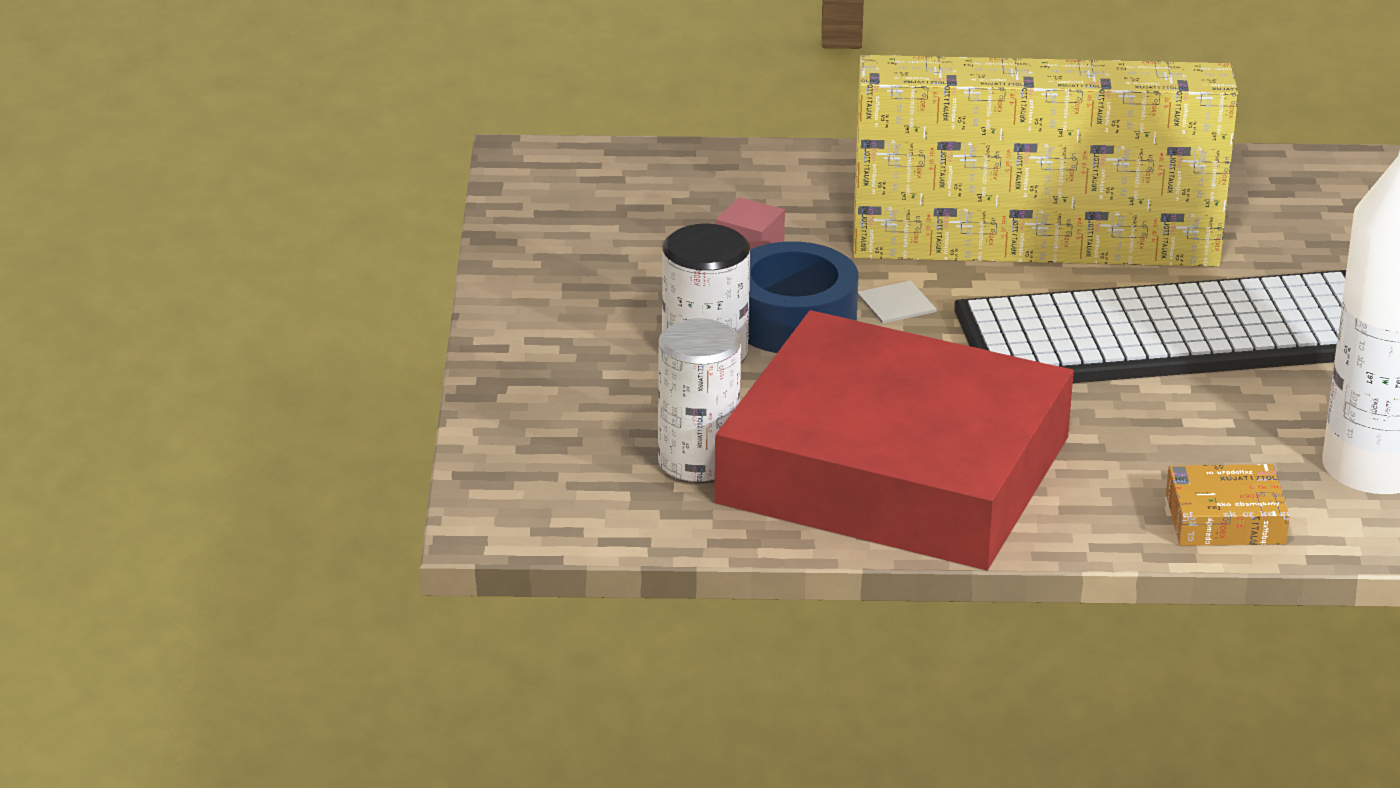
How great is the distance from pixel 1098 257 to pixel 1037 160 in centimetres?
11.5

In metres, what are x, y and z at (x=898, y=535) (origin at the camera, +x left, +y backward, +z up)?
(-0.157, -2.753, -0.112)

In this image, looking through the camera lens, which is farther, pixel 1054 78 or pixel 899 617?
pixel 899 617

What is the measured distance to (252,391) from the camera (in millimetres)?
4194

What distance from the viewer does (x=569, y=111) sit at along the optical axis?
4.798m

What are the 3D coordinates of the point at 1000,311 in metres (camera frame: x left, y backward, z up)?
(-0.261, -3.032, 0.072)

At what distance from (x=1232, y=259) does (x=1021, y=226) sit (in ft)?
0.647

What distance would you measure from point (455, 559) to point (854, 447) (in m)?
0.327

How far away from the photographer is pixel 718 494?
2.804m

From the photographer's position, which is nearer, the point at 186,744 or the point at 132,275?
the point at 186,744

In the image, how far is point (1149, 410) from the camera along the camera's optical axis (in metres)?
2.933

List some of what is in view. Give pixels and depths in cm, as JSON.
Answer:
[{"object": "tile", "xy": [896, 301], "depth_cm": 307.1}]

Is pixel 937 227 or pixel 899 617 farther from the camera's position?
pixel 899 617

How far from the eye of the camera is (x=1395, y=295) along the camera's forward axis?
2732 millimetres

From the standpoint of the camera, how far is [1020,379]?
2.846m

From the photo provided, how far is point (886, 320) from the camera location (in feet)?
9.992

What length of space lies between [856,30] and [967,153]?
1893mm

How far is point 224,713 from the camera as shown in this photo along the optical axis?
144.48 inches
